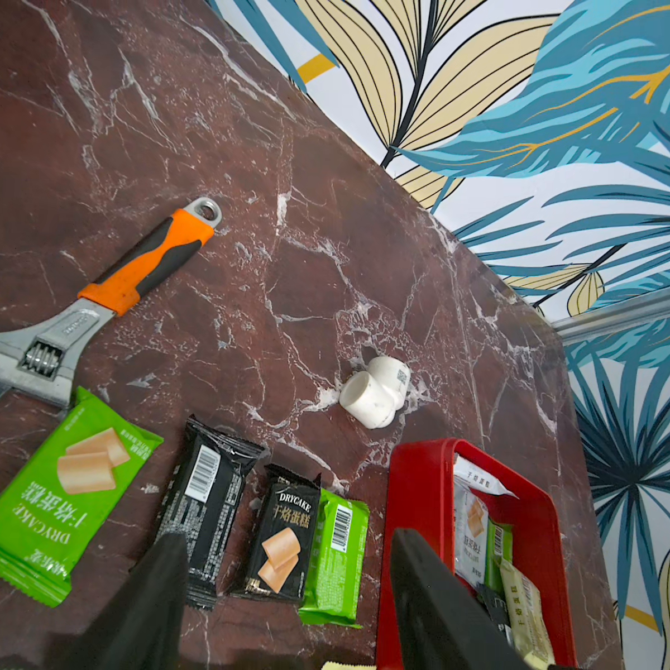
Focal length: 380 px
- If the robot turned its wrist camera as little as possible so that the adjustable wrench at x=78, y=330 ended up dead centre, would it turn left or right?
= left
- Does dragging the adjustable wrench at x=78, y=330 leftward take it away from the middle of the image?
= yes
